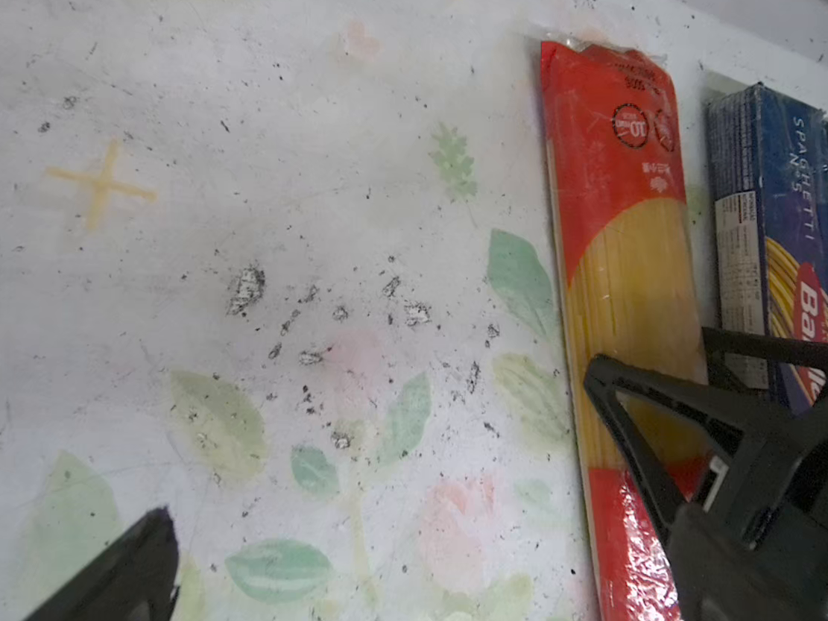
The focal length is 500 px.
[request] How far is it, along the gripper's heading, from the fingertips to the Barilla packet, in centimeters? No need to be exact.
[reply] 18 centimeters
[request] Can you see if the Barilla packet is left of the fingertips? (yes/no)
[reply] no
